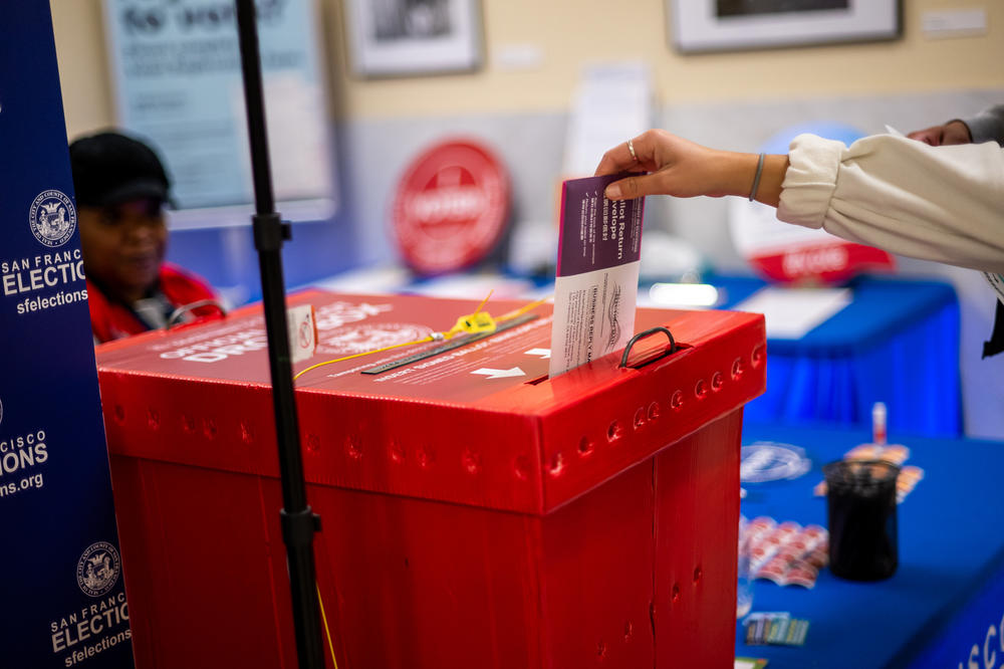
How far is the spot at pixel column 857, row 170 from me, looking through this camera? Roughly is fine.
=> 2.15 meters
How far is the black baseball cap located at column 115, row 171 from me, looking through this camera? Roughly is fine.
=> 3.42 meters
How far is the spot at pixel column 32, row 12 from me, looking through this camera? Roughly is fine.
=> 2.11 meters
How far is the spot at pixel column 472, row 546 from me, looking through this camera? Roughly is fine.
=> 2.02 meters
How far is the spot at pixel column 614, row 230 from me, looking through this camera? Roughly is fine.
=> 2.12 meters
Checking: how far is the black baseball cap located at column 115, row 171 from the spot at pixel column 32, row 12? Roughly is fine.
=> 1.34 meters
